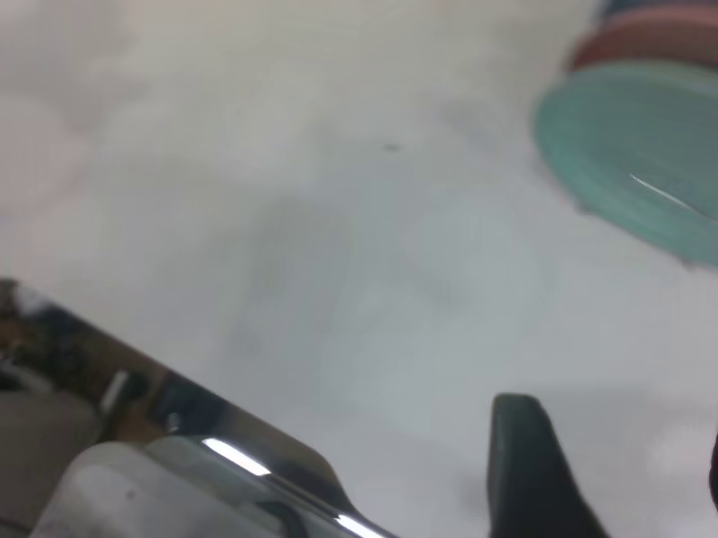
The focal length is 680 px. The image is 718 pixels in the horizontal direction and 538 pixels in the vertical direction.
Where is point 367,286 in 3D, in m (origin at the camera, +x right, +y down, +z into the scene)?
(0.012, 0.009, 0.540)

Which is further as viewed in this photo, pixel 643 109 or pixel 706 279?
pixel 706 279

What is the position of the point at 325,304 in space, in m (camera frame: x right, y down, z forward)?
(-0.022, 0.024, 0.544)

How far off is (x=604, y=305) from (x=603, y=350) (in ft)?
0.11

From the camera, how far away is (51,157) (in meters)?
0.62

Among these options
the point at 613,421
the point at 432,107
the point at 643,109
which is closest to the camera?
the point at 643,109

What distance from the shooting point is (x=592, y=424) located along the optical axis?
1.614ft

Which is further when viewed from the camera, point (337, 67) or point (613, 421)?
point (337, 67)

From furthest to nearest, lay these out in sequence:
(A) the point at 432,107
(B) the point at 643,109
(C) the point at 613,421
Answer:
(A) the point at 432,107 > (C) the point at 613,421 > (B) the point at 643,109

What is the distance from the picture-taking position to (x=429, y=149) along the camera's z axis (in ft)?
1.81

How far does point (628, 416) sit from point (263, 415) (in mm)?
271

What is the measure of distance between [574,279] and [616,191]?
0.07 metres

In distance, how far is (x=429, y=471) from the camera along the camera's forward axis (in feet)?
1.66

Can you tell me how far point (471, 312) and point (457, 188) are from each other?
0.10 metres

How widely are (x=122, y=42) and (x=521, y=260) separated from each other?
15.93 inches

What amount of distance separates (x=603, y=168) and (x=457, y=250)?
0.12 m

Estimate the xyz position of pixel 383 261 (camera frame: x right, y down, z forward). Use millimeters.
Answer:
(24, -10, 542)

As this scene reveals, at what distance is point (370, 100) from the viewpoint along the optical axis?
1.864ft

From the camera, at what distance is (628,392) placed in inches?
19.33

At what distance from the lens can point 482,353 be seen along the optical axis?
51.4 cm

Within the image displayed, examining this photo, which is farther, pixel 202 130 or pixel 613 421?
pixel 202 130

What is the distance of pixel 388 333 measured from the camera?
0.53 metres

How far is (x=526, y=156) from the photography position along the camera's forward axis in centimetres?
53.5
